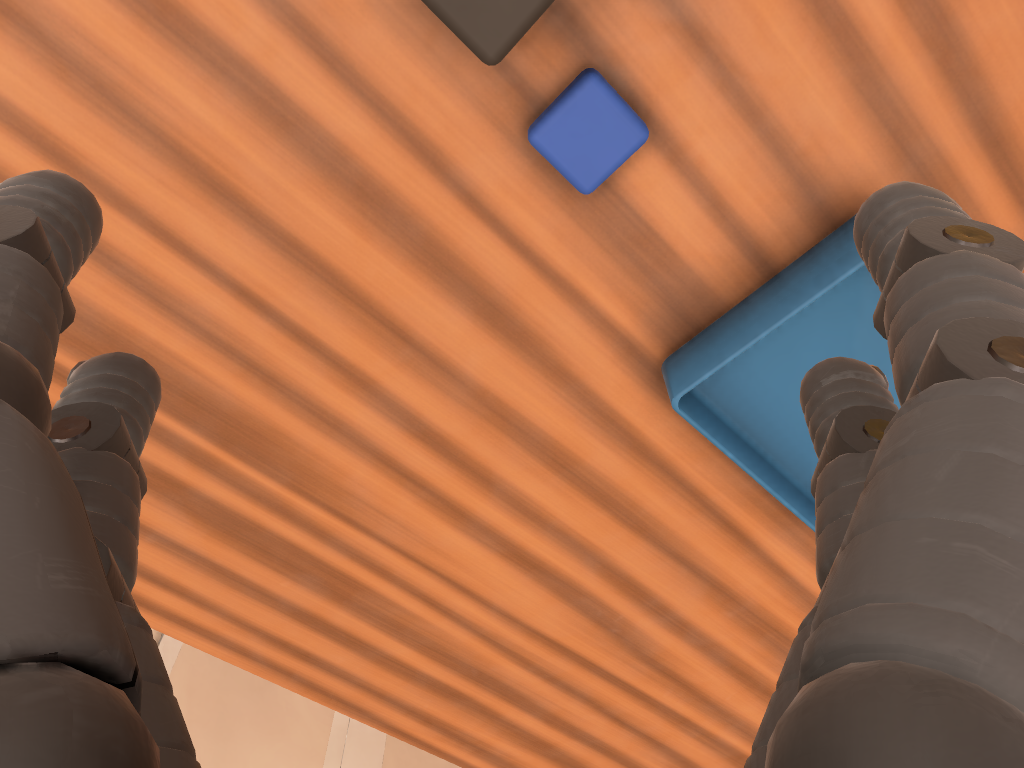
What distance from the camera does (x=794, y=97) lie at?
0.38 meters

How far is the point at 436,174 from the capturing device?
40.6 centimetres

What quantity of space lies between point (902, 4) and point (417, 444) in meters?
0.40

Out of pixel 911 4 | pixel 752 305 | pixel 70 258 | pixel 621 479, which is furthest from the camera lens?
pixel 621 479

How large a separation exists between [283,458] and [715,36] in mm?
405

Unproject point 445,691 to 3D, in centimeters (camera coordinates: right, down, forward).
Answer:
(-6.9, 31.8, 72.9)

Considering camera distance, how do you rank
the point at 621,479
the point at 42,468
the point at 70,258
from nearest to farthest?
1. the point at 42,468
2. the point at 70,258
3. the point at 621,479

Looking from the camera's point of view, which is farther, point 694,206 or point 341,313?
point 341,313

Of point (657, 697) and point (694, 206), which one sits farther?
point (657, 697)

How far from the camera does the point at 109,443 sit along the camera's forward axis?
11.8 centimetres

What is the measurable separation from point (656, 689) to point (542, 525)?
0.28 meters

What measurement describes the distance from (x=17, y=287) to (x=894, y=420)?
0.348 ft

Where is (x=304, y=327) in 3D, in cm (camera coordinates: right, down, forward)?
(-13.8, -3.8, 46.8)

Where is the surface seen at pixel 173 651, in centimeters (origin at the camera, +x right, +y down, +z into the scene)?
(-64.9, 51.3, 135.2)

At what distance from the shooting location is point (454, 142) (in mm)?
396

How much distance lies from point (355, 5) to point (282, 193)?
4.44 inches

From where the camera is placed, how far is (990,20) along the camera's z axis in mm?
358

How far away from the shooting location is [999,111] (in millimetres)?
385

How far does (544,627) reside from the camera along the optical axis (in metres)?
0.66

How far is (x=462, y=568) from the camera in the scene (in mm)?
613

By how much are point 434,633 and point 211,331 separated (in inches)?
14.19

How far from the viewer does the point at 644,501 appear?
564mm

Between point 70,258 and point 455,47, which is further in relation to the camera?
point 455,47
